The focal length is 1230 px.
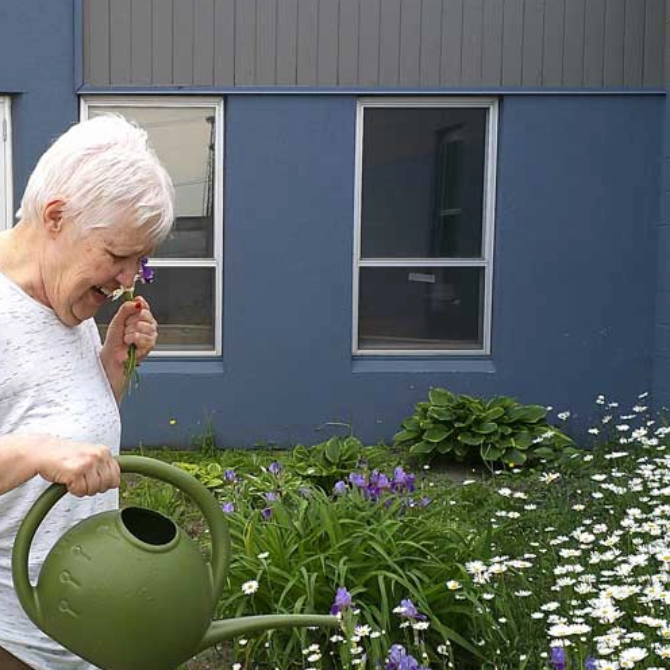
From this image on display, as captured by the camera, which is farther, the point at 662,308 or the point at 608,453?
the point at 662,308

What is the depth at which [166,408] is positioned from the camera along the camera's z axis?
25.9ft

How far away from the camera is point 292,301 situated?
7966 millimetres

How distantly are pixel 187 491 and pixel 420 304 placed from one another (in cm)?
637

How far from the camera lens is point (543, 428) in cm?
722

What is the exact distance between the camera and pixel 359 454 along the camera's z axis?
250 inches

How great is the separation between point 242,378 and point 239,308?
0.46 meters

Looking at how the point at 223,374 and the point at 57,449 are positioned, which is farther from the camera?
the point at 223,374

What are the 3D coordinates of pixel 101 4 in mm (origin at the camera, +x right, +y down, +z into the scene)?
(-1471, -2083, 7722)

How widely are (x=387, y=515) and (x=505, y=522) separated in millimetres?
1190

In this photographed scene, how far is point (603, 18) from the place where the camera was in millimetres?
8116

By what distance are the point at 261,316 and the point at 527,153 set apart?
6.69 ft

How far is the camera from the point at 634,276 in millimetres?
8249

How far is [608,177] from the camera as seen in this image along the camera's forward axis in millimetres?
8176

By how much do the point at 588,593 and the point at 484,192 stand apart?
4.56 m

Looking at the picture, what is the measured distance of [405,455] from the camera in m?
7.46

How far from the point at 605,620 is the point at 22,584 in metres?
1.95

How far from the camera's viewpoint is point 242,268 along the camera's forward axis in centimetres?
791

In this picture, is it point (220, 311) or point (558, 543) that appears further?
point (220, 311)

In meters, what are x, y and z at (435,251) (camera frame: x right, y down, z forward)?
(0.66, -0.55, 8.16)

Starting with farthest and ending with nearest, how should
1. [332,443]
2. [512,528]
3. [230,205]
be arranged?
[230,205] > [332,443] > [512,528]

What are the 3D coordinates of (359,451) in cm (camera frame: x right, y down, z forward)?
(13, 61, 636)

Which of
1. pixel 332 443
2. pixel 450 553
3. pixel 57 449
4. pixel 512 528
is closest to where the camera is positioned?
pixel 57 449
